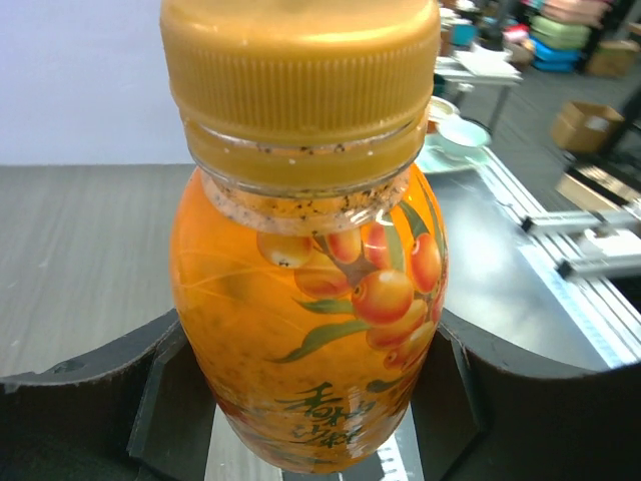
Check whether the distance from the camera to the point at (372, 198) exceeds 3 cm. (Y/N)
Y
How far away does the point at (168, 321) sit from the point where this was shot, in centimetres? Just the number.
10.5
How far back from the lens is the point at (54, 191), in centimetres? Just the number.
65.2
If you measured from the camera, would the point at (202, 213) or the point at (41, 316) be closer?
point at (202, 213)
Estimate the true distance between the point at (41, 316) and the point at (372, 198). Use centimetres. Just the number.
55.7
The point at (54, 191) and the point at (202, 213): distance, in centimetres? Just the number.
71.9
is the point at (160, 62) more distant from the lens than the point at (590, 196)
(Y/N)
N
